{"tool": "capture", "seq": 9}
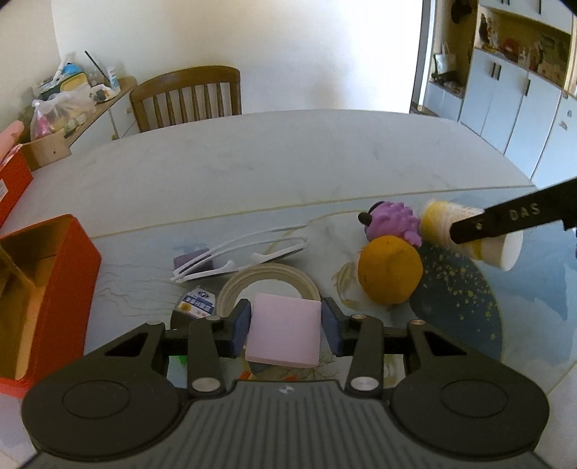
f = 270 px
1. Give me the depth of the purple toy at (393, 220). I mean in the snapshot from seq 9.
Approx. 22.2 cm.
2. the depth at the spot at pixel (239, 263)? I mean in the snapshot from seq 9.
Approx. 24.9 cm.
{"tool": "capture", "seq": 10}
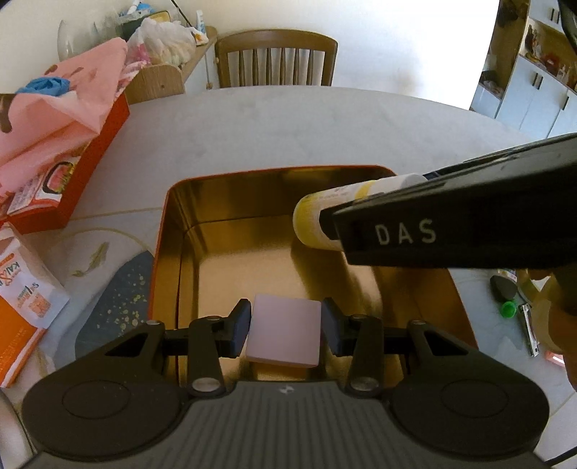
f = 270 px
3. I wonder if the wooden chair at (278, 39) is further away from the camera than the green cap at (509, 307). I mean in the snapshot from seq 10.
Yes.
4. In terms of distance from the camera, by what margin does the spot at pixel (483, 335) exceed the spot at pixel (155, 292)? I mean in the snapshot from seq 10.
Approx. 3.8 cm.
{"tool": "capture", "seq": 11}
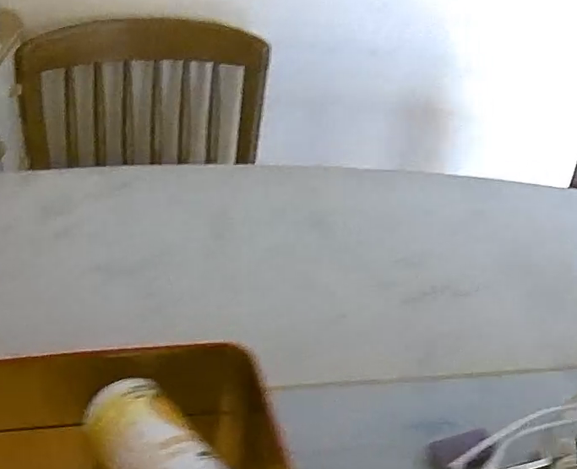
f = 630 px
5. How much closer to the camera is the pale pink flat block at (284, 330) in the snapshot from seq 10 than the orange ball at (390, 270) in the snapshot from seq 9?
4.3 cm.
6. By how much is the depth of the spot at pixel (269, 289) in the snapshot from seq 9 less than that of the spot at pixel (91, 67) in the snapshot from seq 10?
4.9 cm.
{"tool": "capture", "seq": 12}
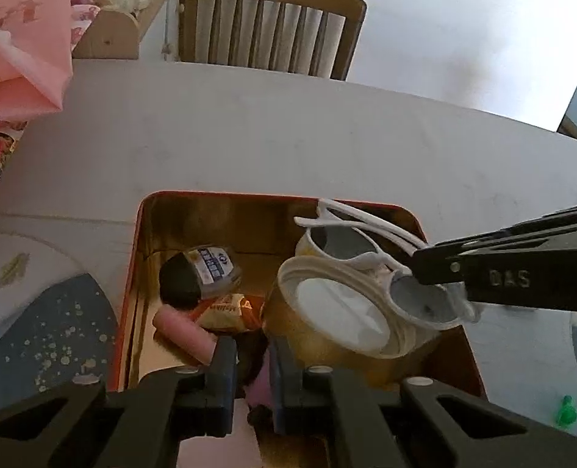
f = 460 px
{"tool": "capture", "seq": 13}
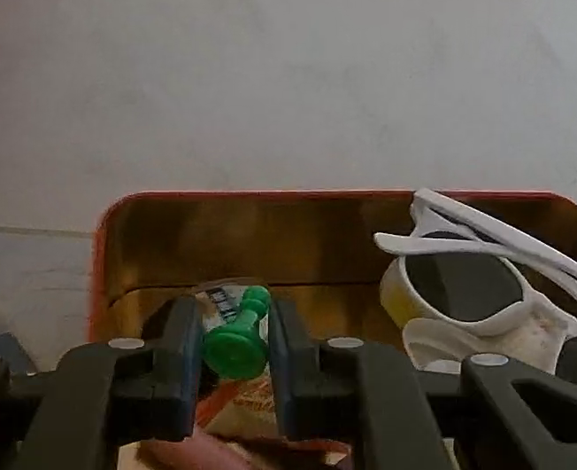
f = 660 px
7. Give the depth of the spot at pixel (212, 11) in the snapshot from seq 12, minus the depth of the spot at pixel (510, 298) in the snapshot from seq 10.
82.8 cm.
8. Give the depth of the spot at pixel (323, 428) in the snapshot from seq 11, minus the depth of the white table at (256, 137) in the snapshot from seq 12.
-10.2 cm.
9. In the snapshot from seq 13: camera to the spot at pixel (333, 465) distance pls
Approx. 21.6 cm.
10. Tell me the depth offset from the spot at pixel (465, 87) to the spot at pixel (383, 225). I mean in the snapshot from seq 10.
Approx. -93.6 cm.
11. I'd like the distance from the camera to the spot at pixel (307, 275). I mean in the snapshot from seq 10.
Approx. 21.8 cm.
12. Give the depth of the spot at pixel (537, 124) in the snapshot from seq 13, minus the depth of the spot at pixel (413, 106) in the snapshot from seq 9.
-219.7 cm.
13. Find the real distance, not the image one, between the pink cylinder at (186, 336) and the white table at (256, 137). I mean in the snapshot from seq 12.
Approx. 25.7 cm.
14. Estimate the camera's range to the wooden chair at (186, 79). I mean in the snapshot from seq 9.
Approx. 86.7 cm.
